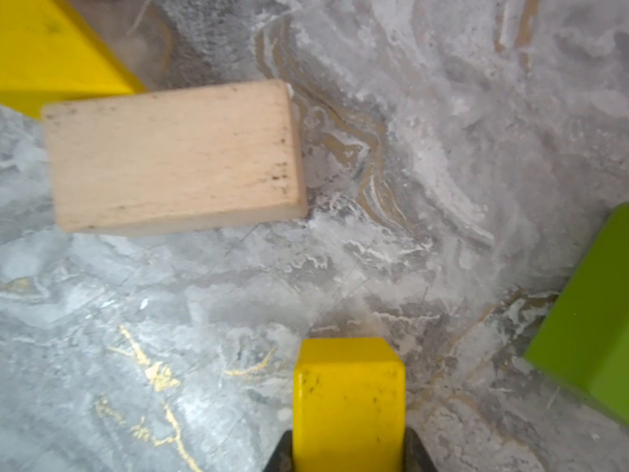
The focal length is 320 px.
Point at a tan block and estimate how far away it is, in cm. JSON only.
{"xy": [180, 159], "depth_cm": 7.9}
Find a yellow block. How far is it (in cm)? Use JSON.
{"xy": [348, 374], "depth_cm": 7.7}
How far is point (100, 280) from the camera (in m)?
0.107
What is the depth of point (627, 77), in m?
0.113
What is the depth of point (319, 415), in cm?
7.6
